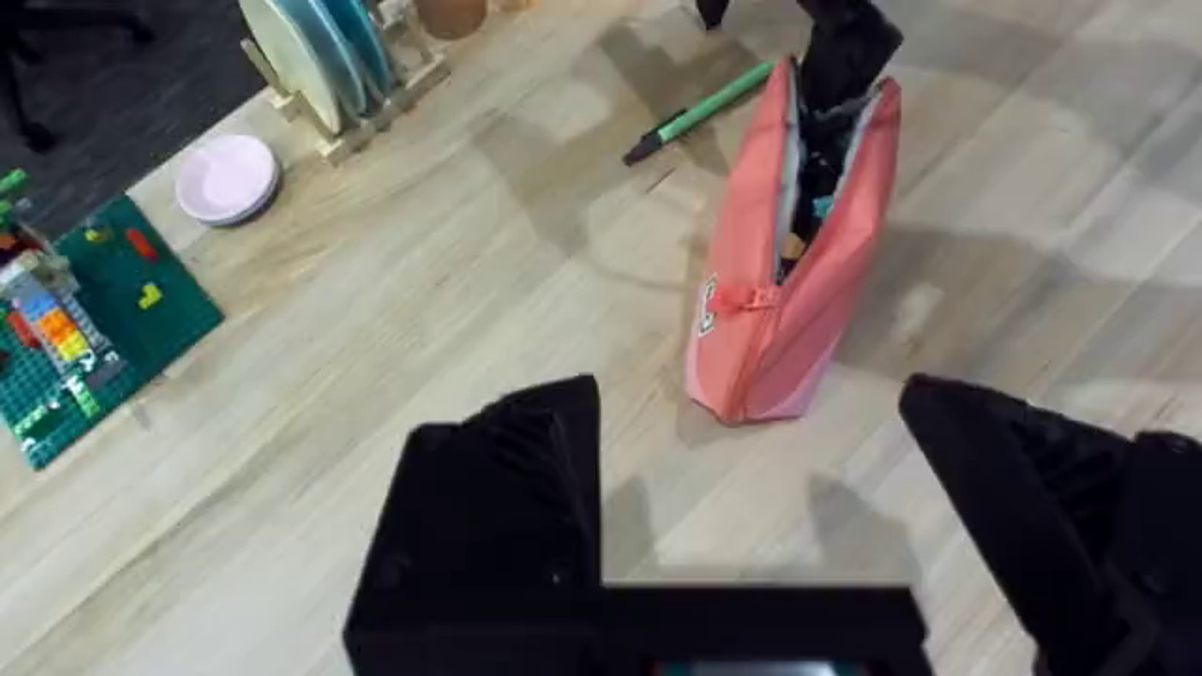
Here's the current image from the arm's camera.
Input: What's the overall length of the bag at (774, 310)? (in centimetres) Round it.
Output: approximately 20 centimetres
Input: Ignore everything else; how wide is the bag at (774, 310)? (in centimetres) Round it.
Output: approximately 9 centimetres
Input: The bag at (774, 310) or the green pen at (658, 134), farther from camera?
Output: the green pen
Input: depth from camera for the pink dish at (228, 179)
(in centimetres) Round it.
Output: approximately 54 centimetres
